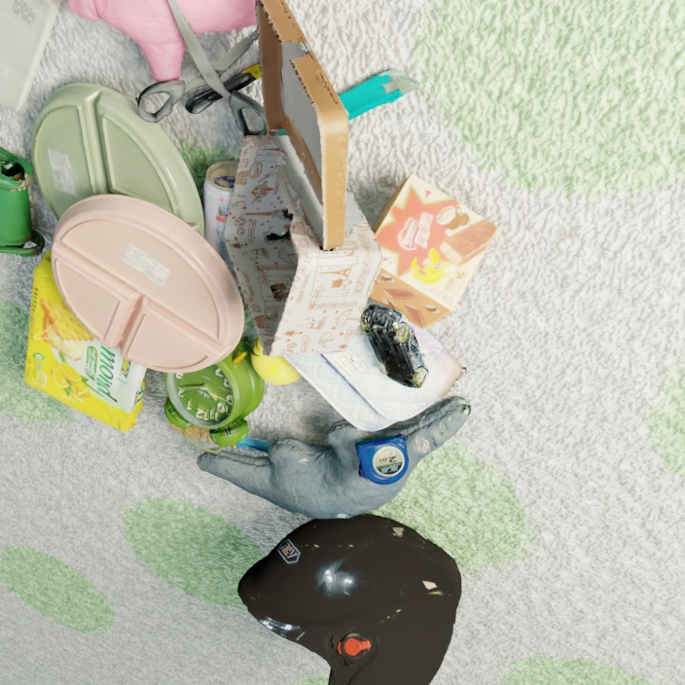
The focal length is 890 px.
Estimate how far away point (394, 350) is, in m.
0.84
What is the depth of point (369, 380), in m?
0.90
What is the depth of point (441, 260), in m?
0.77
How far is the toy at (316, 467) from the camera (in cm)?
106.8
